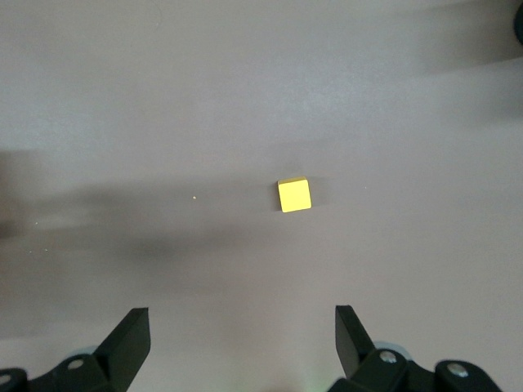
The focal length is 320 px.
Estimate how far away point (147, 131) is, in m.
0.565
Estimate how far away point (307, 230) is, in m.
0.592
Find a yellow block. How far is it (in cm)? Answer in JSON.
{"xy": [295, 195], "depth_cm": 53.5}
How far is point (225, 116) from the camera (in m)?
0.555
